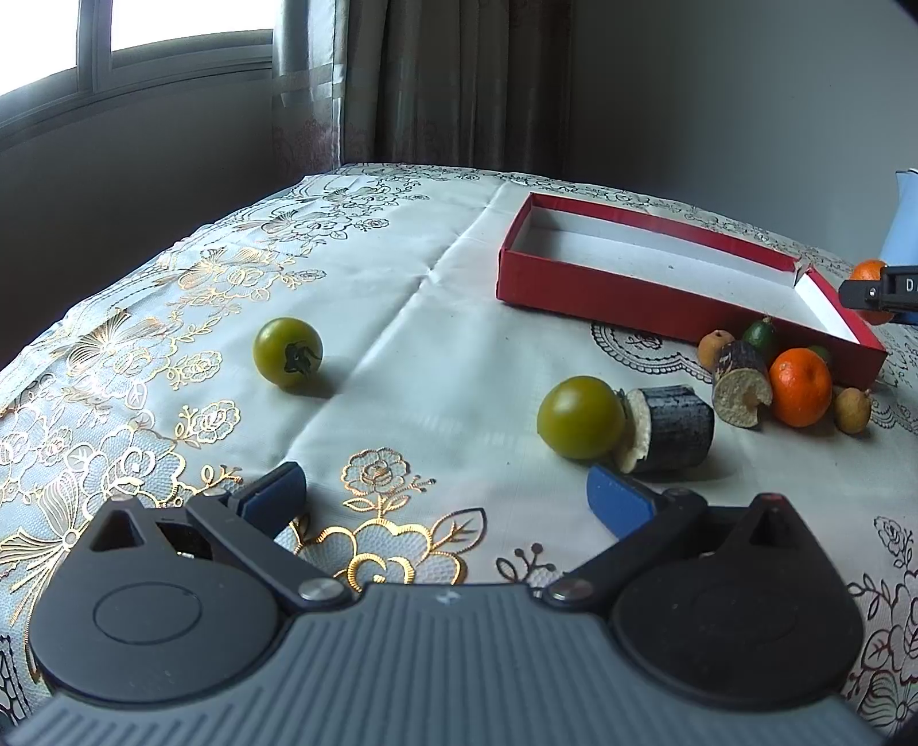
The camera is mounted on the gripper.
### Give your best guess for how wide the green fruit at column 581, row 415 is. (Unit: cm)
approximately 3.2cm

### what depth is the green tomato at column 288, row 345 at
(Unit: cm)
approximately 18.3cm

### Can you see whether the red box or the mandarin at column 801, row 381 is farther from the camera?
the red box

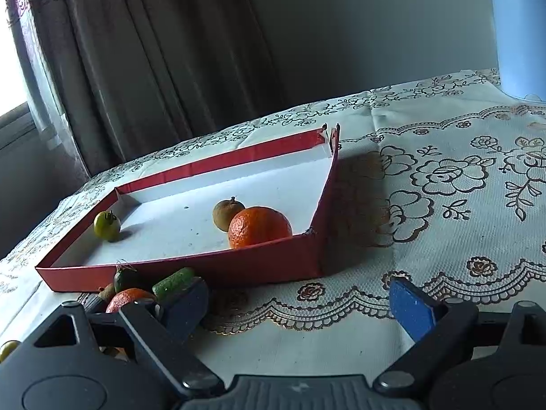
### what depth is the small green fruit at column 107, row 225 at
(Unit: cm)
approximately 33.7cm

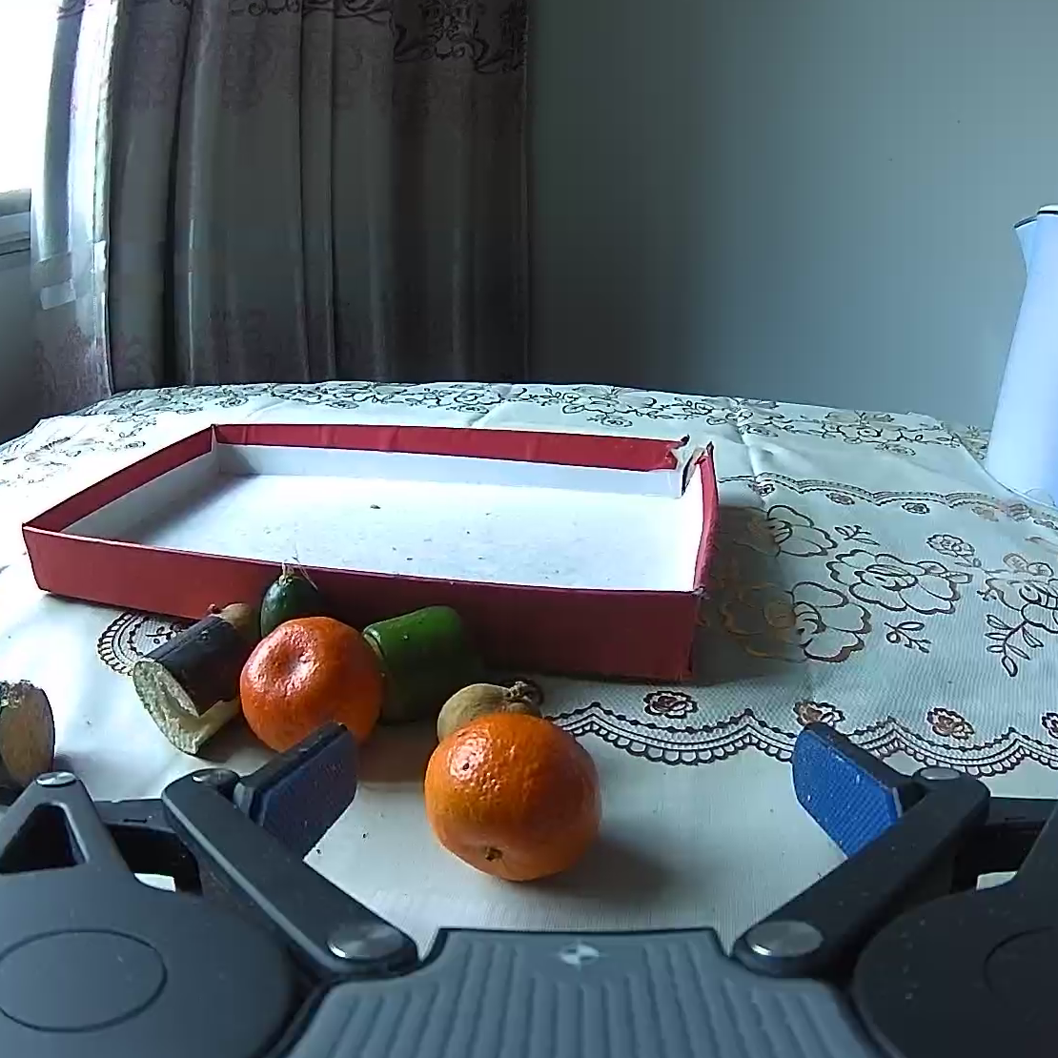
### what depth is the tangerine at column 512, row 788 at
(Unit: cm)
approximately 15.2cm

